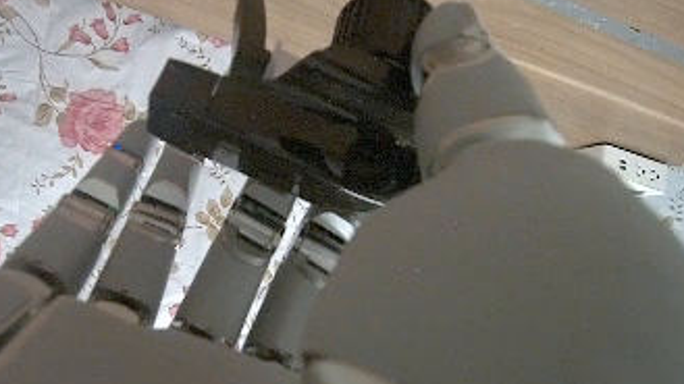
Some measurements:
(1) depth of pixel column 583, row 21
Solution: About 53.7 centimeters
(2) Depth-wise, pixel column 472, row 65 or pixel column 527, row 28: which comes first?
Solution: Pixel column 472, row 65
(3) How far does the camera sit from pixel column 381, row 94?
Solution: About 12.3 centimeters
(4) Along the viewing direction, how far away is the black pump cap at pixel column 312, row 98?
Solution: About 11.7 centimeters
